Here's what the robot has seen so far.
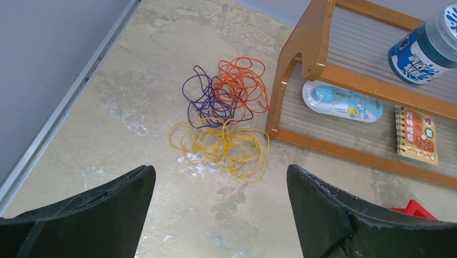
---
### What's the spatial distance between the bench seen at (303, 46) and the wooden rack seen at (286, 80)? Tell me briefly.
approx 7.3 cm

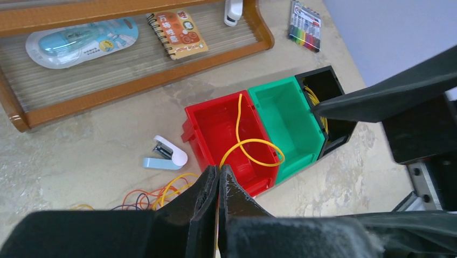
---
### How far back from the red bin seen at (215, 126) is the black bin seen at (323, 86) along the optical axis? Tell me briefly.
The black bin seen at (323, 86) sits 9.7 cm further back.

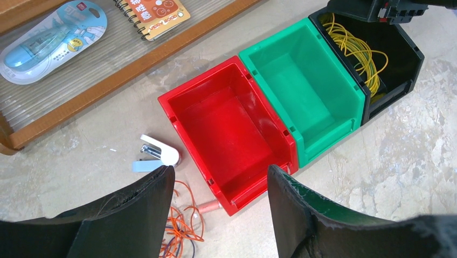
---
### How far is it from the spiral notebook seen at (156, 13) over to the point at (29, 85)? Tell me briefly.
About 22.1 cm, straight-line.

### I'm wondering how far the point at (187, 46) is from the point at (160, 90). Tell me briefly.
Somewhere around 8.9 cm.

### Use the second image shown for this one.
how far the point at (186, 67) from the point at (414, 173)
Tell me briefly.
Just about 37.4 cm.

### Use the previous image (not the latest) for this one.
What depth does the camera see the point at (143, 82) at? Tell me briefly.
Depth: 39.2 cm.

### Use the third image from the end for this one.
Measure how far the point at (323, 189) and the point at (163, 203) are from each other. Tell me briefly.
Roughly 29.9 cm in a straight line.

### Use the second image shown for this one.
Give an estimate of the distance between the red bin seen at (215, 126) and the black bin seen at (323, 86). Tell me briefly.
Approximately 28.3 cm.

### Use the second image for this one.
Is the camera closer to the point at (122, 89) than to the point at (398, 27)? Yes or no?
yes

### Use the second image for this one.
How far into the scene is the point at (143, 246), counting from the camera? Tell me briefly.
The depth is 3.0 cm.

